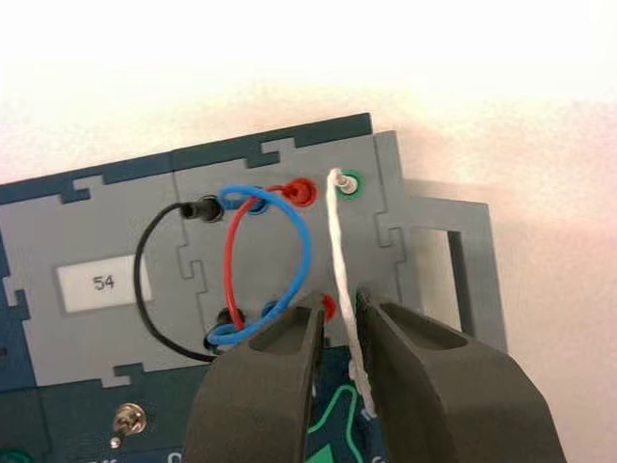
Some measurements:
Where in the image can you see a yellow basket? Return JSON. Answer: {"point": null}
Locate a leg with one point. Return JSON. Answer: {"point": null}
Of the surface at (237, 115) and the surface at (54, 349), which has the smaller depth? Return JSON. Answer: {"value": "surface at (54, 349)"}
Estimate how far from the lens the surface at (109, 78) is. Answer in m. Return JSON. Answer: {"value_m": 0.290}
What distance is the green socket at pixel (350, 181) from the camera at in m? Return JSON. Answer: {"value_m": 0.181}
